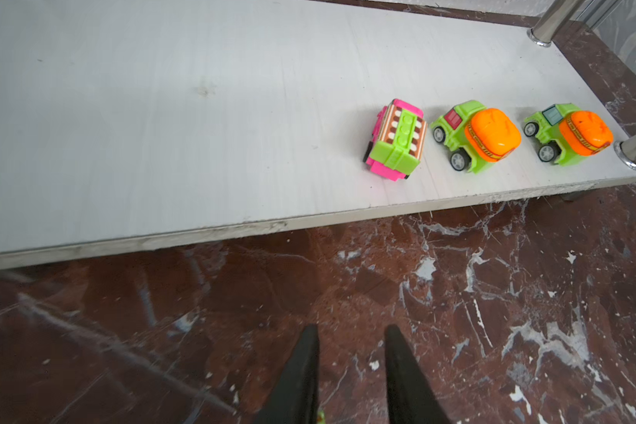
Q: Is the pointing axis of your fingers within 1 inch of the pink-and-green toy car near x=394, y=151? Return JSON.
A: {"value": false}
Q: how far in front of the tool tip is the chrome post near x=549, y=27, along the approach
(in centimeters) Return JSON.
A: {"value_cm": 27.3}
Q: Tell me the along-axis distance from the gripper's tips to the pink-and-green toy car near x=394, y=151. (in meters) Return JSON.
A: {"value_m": 0.069}
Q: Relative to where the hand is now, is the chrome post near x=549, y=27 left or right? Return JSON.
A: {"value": "right"}
